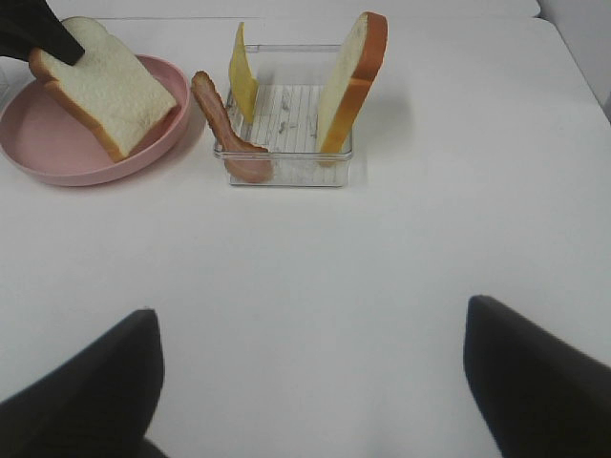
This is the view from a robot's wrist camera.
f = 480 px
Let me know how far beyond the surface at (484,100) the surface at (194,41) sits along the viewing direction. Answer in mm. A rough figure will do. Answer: 103 mm
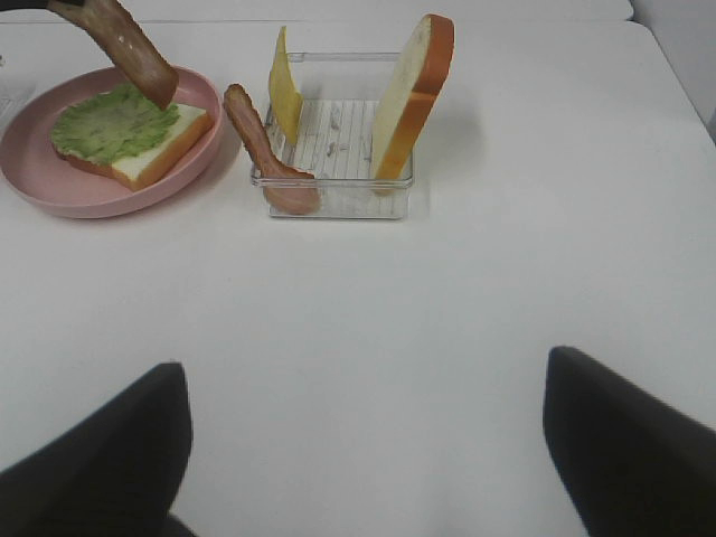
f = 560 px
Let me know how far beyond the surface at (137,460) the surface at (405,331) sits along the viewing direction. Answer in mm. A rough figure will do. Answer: 312 mm
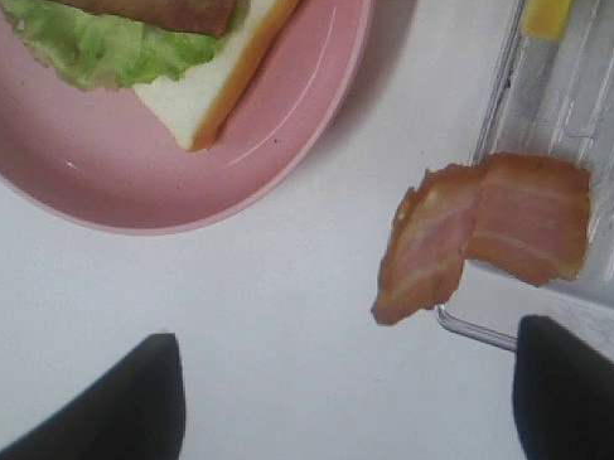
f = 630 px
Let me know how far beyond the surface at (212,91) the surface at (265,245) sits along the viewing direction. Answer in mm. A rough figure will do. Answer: 38 mm
